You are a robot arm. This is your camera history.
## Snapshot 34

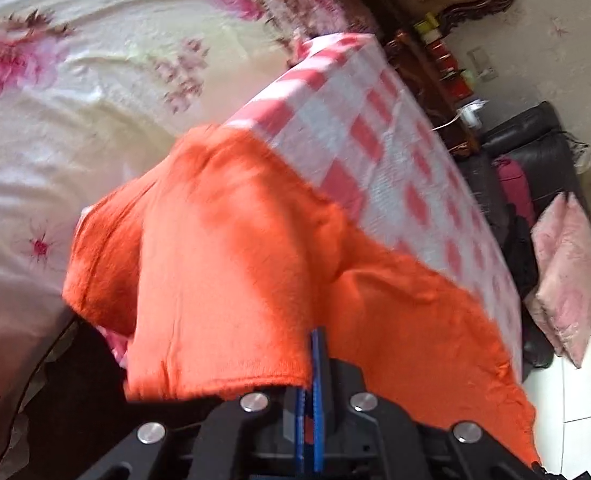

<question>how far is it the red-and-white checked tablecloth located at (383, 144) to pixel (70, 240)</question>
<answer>37.7 cm</answer>
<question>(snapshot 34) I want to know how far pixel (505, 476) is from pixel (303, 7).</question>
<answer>95.4 cm</answer>
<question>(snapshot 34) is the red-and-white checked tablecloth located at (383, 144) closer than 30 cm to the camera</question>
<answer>No</answer>
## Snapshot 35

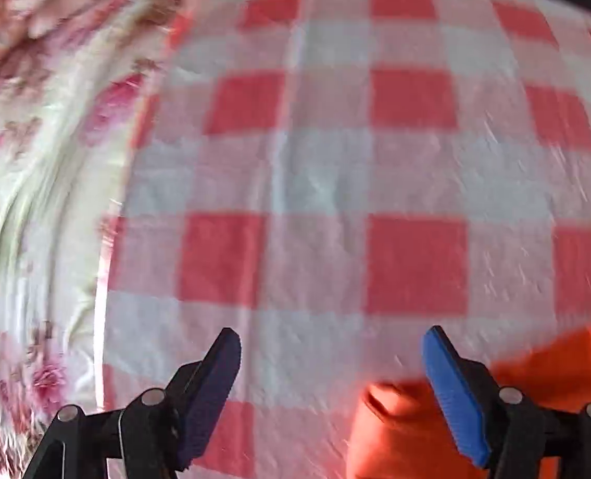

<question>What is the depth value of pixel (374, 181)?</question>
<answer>17.7 cm</answer>
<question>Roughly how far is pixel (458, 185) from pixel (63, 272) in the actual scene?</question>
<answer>49.8 cm</answer>
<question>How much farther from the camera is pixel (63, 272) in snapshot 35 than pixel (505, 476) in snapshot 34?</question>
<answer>33.6 cm</answer>
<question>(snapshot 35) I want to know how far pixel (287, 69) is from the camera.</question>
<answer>21.0 cm</answer>
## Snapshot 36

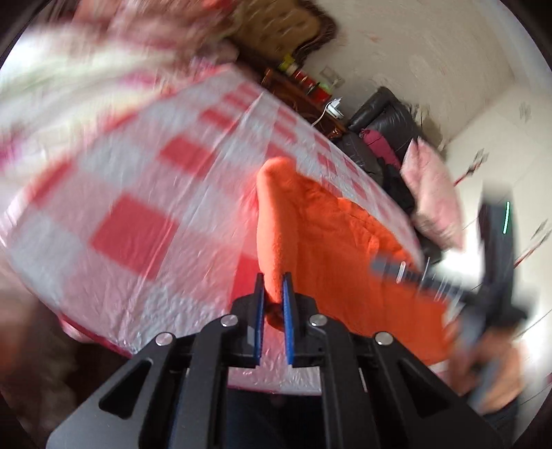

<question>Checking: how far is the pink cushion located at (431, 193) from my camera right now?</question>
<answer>85.6 cm</answer>
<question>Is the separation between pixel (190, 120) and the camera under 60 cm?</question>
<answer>Yes</answer>
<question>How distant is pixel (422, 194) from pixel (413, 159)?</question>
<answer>28.6 cm</answer>
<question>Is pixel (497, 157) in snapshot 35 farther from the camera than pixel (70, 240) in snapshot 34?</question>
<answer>No</answer>
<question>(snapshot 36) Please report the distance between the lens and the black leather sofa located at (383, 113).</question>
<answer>110.6 cm</answer>
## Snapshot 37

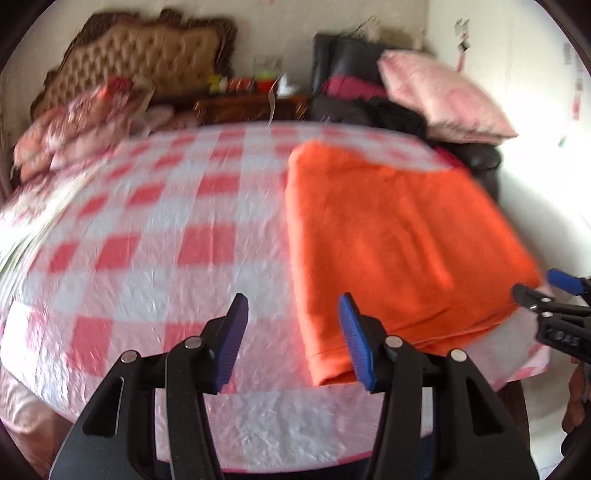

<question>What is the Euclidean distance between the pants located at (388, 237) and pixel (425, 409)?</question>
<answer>15.4 cm</answer>
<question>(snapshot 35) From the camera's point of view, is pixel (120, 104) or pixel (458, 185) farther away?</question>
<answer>Pixel (120, 104)</answer>
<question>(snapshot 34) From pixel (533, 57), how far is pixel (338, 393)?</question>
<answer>177.2 cm</answer>
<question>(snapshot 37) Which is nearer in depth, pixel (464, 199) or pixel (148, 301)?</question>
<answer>Pixel (148, 301)</answer>
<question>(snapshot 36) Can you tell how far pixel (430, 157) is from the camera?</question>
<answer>93.1 cm</answer>
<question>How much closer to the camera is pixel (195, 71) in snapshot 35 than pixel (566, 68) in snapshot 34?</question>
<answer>79.8 cm</answer>
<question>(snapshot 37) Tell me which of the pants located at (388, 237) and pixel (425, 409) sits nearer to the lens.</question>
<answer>Pixel (425, 409)</answer>
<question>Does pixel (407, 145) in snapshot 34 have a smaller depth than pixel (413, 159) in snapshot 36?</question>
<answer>Yes</answer>
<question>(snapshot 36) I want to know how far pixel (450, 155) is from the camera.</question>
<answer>124.1 cm</answer>
